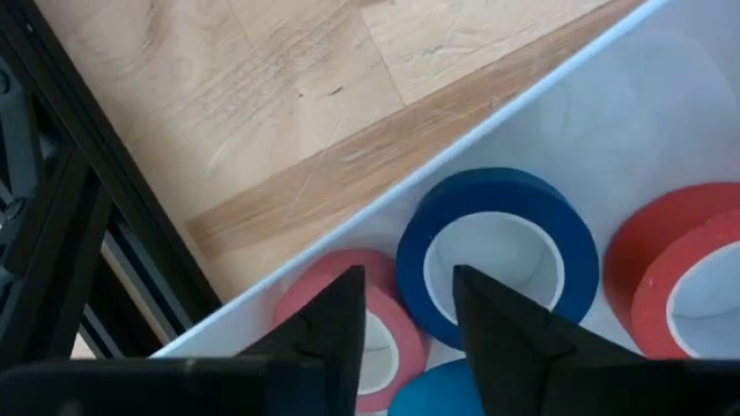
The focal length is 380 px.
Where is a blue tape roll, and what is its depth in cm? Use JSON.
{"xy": [497, 190], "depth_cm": 11.1}
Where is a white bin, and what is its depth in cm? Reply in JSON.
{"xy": [620, 128], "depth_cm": 11.8}
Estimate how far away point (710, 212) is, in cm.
10.5
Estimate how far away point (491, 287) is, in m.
0.088
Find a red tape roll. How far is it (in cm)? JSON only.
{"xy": [666, 225], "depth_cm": 11.1}
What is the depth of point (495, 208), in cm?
11.2
